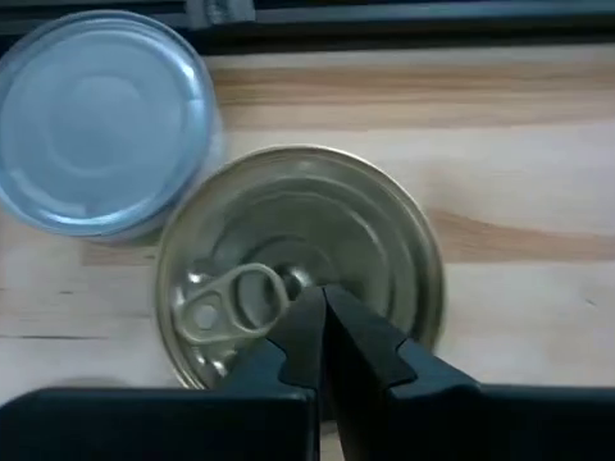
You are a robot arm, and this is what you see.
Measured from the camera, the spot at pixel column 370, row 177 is 12 cm away.
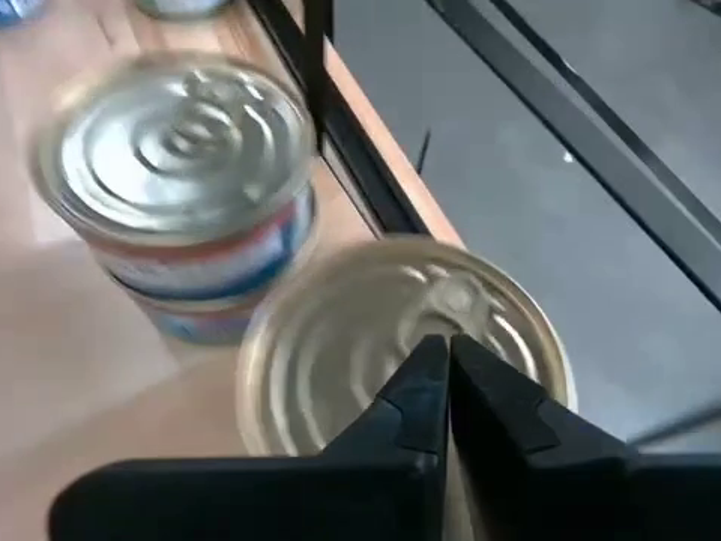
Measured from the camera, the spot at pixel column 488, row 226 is 138 cm away.
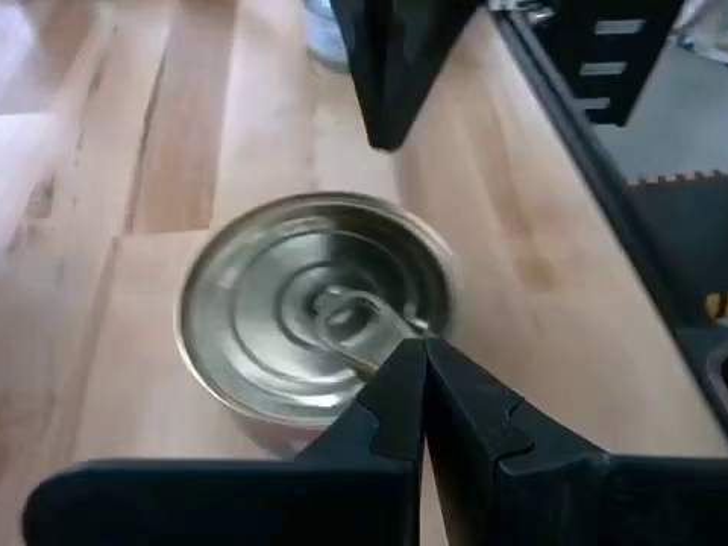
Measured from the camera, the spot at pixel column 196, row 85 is 30 cm away.
